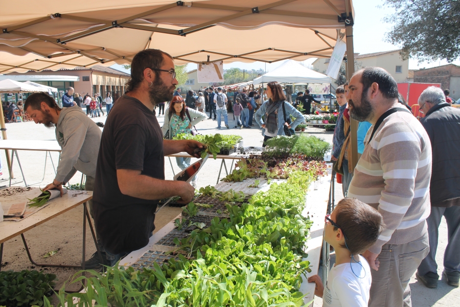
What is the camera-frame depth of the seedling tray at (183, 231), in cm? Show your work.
Edges: (159, 244), (211, 216)
Actual span parallel to the image plane ≈ 41.0 cm
Span in pixels = sqrt((211 - 159)^2 + (244 - 216)^2) = 59 px
Focal length ≈ 340 px
Depth = focal length * actual span / span in pixels = 340 * 41.0 / 59 = 236.3 cm
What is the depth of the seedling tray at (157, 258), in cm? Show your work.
Edges: (133, 267), (178, 253)
Actual span parallel to the image plane ≈ 27.3 cm
Span in pixels = sqrt((178 - 133)^2 + (267 - 253)^2) = 47 px
Depth = focal length * actual span / span in pixels = 340 * 27.3 / 47 = 197.5 cm
